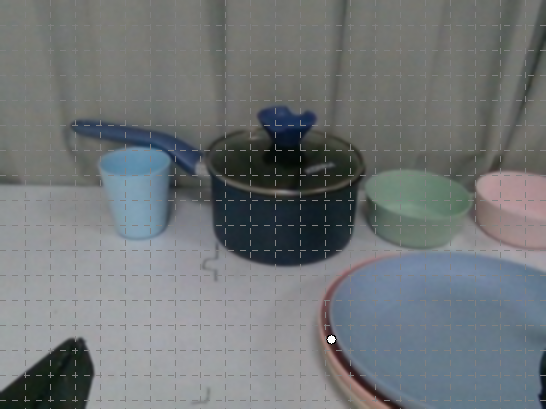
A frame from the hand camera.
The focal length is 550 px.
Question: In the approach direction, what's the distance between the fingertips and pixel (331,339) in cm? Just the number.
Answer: 25.8

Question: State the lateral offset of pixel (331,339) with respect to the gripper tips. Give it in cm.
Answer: right by 5.3

